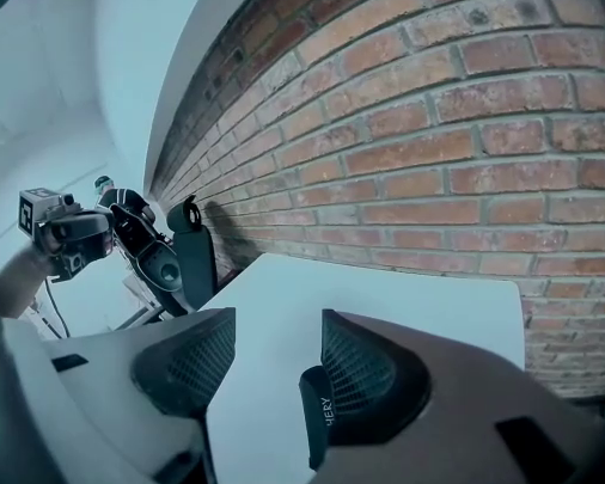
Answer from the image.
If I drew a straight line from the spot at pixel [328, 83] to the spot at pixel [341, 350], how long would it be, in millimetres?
Around 388 millimetres
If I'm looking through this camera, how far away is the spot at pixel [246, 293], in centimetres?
Around 57.3 centimetres
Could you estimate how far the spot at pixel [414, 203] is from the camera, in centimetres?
Around 32.0 centimetres
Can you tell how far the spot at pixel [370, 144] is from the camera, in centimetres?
Around 30.1 centimetres
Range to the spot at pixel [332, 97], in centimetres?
Around 27.7 centimetres
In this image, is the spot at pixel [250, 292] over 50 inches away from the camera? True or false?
False
